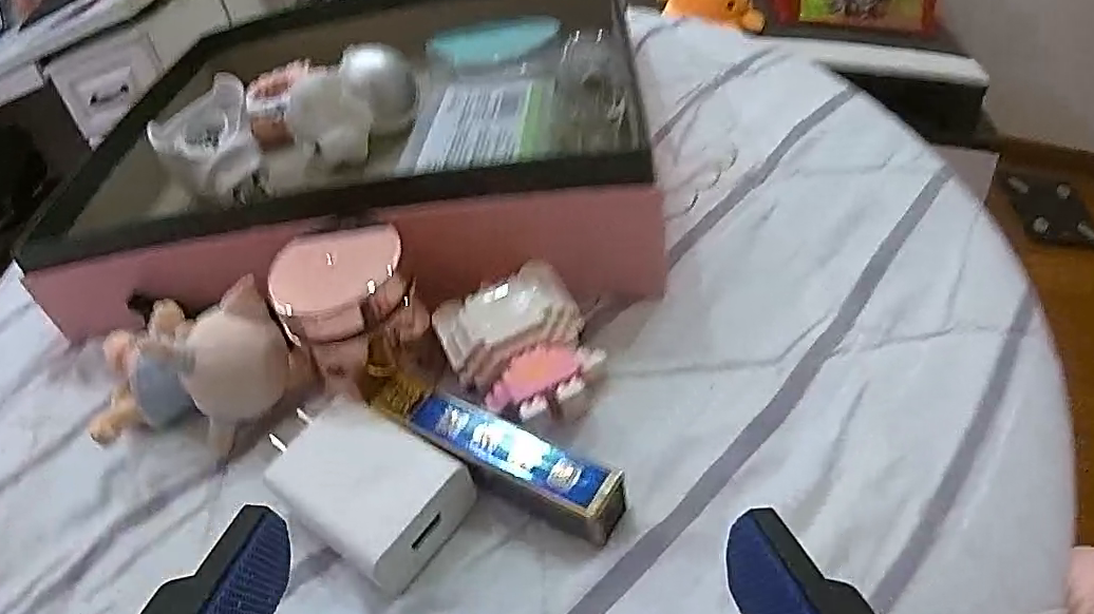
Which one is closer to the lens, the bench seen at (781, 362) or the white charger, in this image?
the white charger
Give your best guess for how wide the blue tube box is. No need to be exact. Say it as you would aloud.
two centimetres
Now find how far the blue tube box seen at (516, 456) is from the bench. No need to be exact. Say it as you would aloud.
nine centimetres
